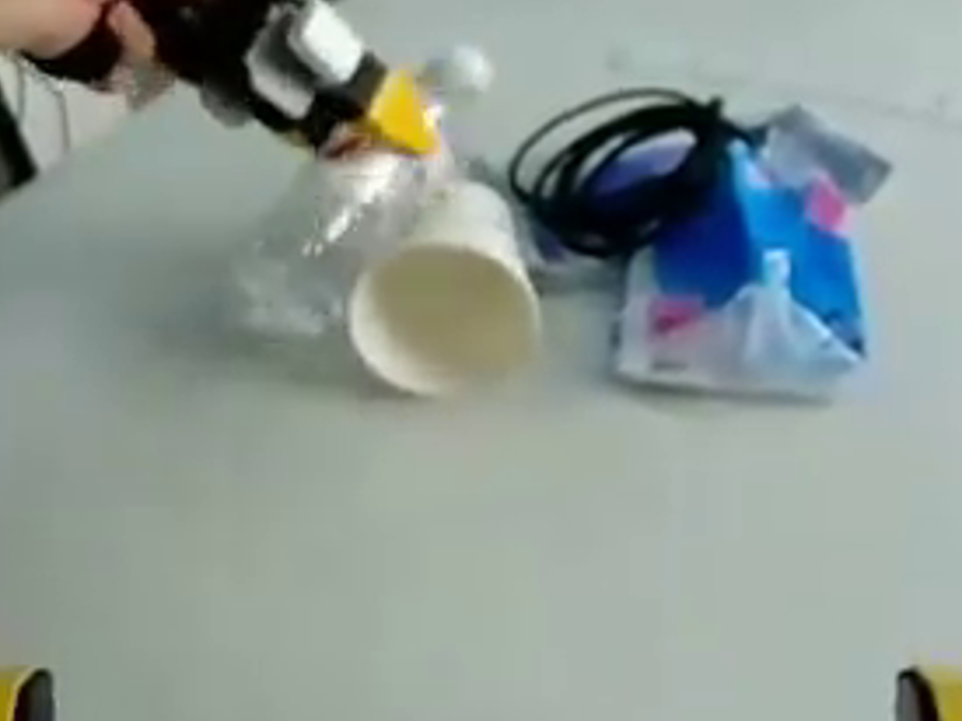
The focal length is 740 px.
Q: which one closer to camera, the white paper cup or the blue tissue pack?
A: the blue tissue pack
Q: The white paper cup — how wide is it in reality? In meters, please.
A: 0.076 m
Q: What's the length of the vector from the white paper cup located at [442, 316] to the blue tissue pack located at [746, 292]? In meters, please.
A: 0.115 m
